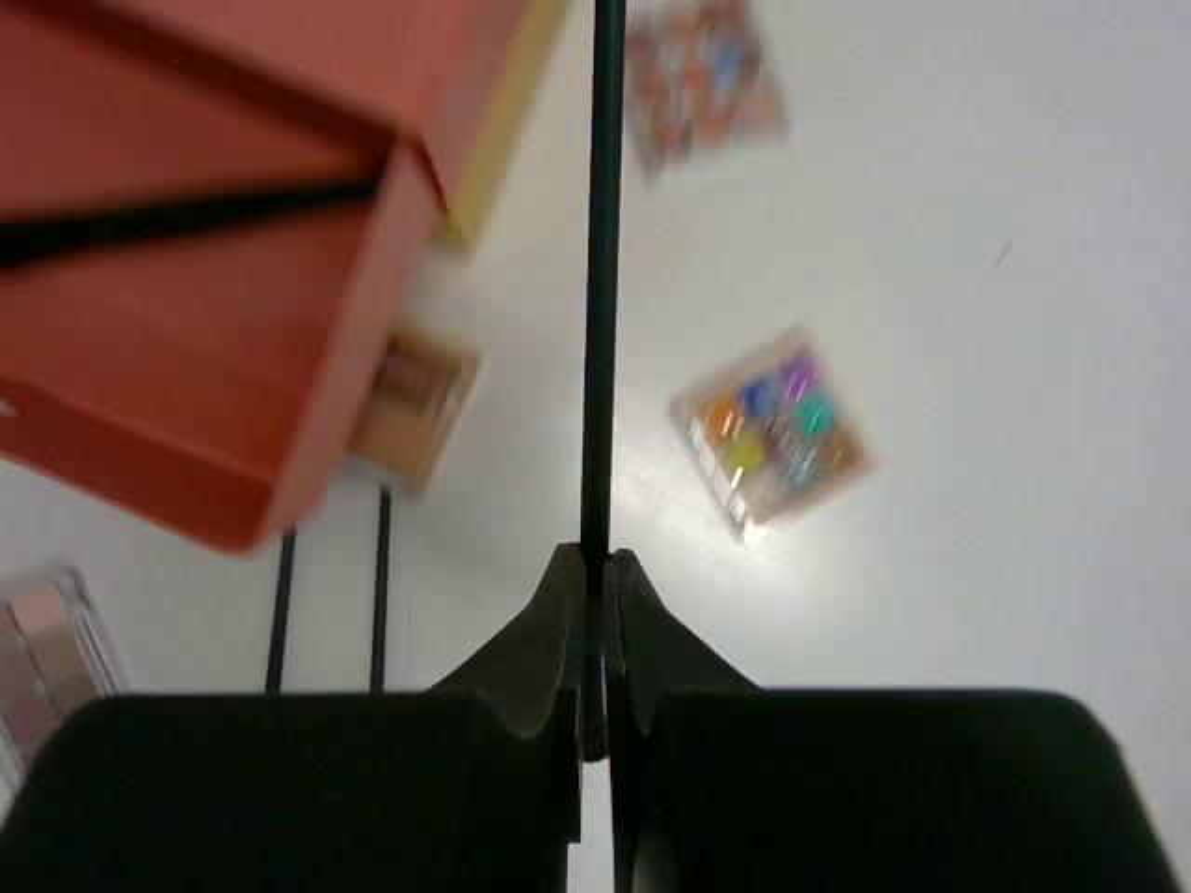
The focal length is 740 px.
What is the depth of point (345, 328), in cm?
18.7
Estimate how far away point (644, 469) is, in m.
0.326
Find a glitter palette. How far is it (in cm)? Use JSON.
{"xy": [704, 97], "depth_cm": 31.9}
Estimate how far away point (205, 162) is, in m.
0.229
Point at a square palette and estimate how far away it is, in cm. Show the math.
Location: (775, 438)
Edge pixels: (735, 366), (809, 505)
Size in the image = sqrt((809 - 735)^2 + (505 - 366)^2) = 157 px
True size: about 7.2 cm
Distance = focal length * true size / size in the image = 740 * 7.2 / 157 = 33.9 cm
